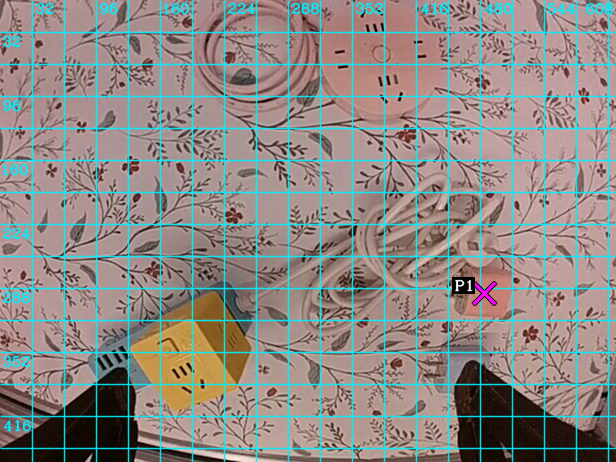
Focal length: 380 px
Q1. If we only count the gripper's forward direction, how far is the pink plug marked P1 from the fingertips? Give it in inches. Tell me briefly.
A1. Still 6.3 in.

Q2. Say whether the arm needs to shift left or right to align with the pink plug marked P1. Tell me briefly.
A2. Hmm, right.

